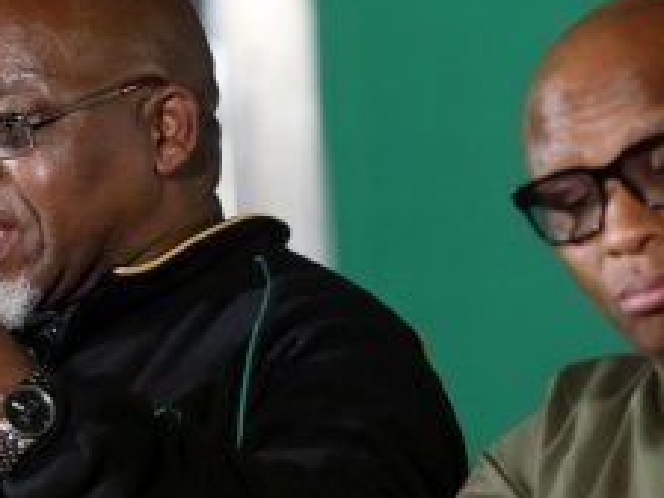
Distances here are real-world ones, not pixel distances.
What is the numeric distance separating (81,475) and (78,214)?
1006mm

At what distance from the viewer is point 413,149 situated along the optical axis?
24.3 ft

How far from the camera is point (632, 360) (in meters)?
4.64

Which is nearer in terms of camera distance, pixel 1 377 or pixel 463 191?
pixel 1 377

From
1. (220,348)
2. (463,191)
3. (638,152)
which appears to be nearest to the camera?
(638,152)

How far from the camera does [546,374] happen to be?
725cm

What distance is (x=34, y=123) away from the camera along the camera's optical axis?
5.59m

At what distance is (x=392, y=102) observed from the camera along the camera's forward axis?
24.4 feet

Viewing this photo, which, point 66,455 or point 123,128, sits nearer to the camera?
point 66,455

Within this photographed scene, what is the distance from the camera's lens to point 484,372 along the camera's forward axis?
729 cm

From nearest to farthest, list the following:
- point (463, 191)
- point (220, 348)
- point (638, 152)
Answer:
point (638, 152), point (220, 348), point (463, 191)

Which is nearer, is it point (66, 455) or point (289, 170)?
point (66, 455)

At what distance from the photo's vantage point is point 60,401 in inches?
186

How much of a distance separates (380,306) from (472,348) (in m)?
1.79

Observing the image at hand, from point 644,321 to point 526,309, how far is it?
2938 millimetres

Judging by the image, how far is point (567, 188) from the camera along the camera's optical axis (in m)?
4.30

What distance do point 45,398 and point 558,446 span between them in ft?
1.49

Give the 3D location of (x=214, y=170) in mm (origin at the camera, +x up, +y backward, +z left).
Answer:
(80, -5890, 120)

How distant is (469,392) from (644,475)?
295 cm

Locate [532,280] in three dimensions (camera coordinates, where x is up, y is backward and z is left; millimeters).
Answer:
(-39, -7241, -252)

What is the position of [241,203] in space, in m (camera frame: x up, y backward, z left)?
(0.06, -7.89, 0.12)

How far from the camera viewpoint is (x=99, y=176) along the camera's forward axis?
5635mm

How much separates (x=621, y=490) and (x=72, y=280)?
1412 millimetres
